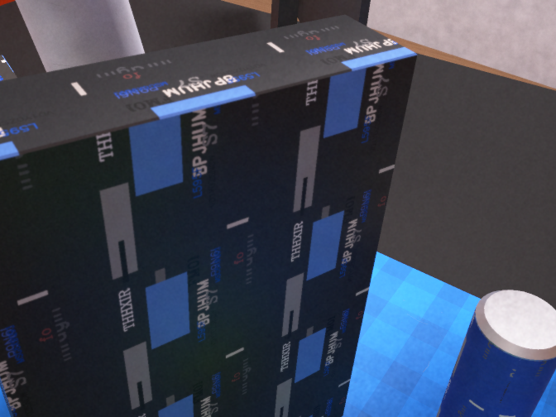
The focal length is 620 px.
How far are pixel (345, 392) and pixel (0, 253) from each other (cm)?
Answer:
About 28.1 cm
depth from camera for pixel (0, 253)
[cm]
Answer:
About 21.3 cm
Let me know the depth of pixel (423, 380). [cm]
Answer:
About 47.8 cm
Identify the one closer to the camera: pixel (361, 293) or pixel (347, 388).
Answer:
Pixel (361, 293)
How long would a straight line from pixel (423, 380) to pixel (31, 381) be (cm)?
Answer:
About 31.5 cm
From where this photo was taken, how far away is pixel (31, 381) (cm)?
Answer:
About 25.4 cm
